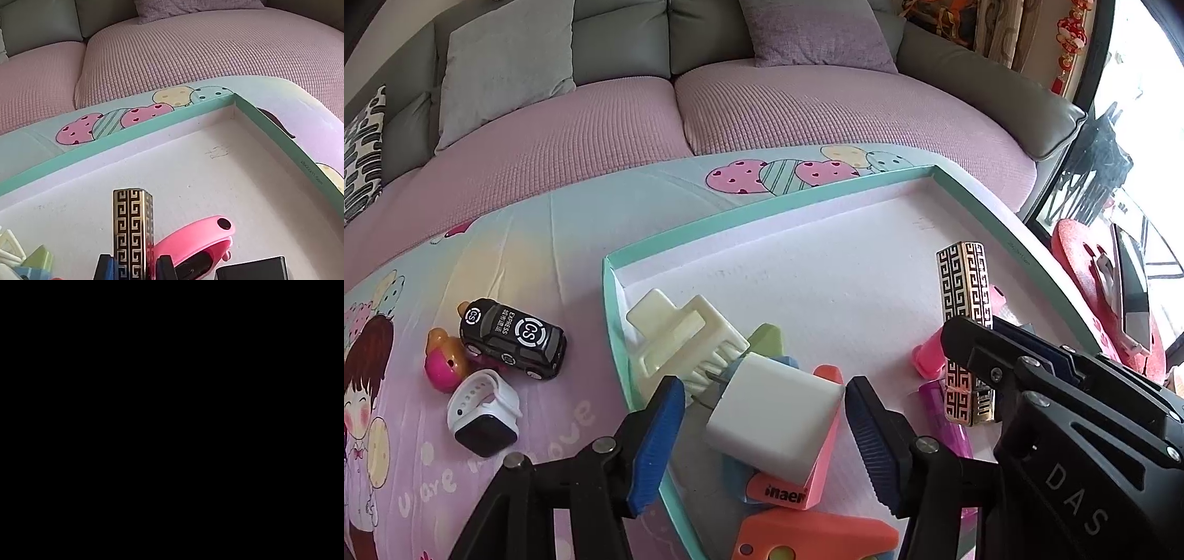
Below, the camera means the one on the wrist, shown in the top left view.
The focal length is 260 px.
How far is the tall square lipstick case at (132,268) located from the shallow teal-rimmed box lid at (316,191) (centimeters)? 15.6
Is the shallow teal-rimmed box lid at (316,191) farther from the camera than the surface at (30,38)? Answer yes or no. no
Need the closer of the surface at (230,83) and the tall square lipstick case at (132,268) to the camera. tall square lipstick case at (132,268)
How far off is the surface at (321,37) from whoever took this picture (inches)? 21.5
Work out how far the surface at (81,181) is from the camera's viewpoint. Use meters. 0.234
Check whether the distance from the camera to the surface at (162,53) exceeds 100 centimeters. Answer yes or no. no
